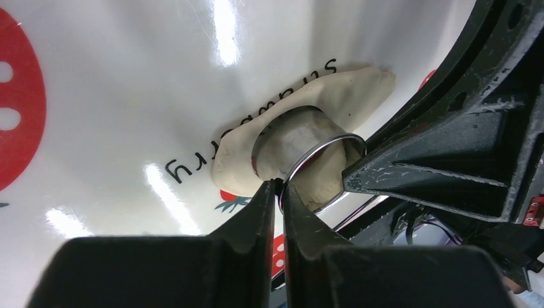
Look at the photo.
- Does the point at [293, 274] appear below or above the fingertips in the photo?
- Below.
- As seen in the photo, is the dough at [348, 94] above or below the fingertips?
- Above.
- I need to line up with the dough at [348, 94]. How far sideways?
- 1.7 inches to the right.
